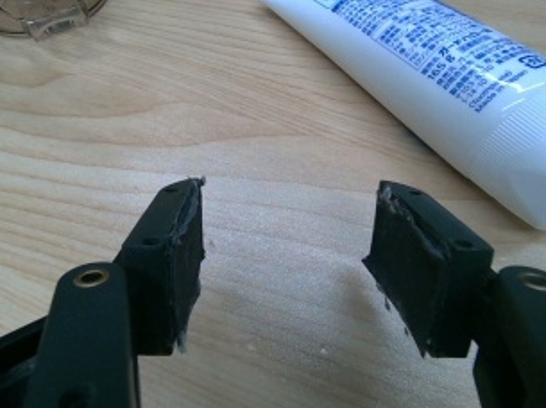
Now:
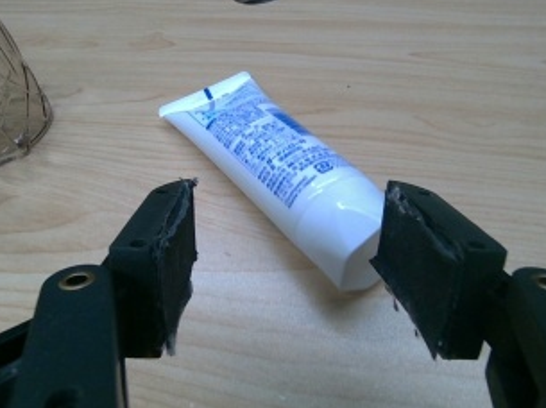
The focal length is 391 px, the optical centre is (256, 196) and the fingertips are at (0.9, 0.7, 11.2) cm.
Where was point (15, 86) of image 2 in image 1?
out of view
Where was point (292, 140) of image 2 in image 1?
[473, 28]
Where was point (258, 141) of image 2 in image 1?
[421, 25]
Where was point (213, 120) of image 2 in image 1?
[344, 1]
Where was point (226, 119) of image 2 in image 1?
out of view
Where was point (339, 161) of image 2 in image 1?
out of view
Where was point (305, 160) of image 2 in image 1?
[501, 51]
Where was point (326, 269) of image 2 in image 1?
[529, 197]
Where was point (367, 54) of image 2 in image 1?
out of view
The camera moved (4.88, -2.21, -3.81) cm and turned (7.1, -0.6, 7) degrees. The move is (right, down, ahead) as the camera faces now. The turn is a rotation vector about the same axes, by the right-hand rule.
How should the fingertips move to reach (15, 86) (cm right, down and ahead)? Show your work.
Same point in image 1: out of view, so can't triangulate
Depth ≈ 22.2 cm
Right of the camera ≈ -13.9 cm
Down from the camera ≈ -6.3 cm
From the fingertips = (right, down, depth) − fingertips = (-13.9, -6.3, 22.2) − (0.9, 0.7, 11.2) = (-14.8, -7.0, 11.0) cm
Between the fingers? no
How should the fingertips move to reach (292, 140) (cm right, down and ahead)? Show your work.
Same point in image 1: (473, 28)
Lens distortion: small
With the camera's turn undone = (473, 28) rotated by (-7.1, 0.6, -7) degrees = (450, 58)
Parallax in x = 450 − 292 = 158 px
Pixels from centre = 450 − 256 = 194 px
Depth = (focal length × move right − pixels from centre × move ahead) / parallax = (391 × 4.88 − 194 × (-3.81)) / 158 = (1908.08 − (-739.14)) / 158 = 2647.22 / 158 = 16.8 cm
Right of the camera = (x − centre x) × depth / focal length = (292 − 256) × 16.8 / 391 = 1.5 cm
Down from the camera = (y − centre y) × depth / focal length = (140 − 196) × 16.8 / 391 = -2.4 cm
From the fingertips = (right, down, depth) − fingertips = (1.5, -2.4, 16.8) − (0.9, 0.7, 11.2) = (0.6, -3.1, 5.6) cm
Between the fingers? no
